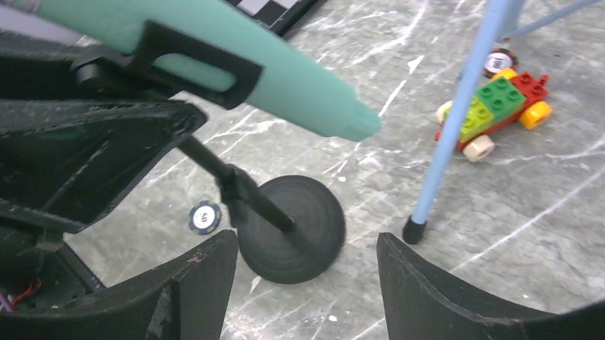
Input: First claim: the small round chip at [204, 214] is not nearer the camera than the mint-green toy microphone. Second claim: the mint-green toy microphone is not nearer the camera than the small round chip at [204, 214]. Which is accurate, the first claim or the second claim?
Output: the first claim
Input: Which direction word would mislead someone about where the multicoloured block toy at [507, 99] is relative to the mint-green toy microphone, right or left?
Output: left
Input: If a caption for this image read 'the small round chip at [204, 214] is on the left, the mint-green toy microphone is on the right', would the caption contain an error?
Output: no
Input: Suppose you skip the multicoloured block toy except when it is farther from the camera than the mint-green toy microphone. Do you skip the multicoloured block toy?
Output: no
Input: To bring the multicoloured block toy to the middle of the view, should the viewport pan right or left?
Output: right
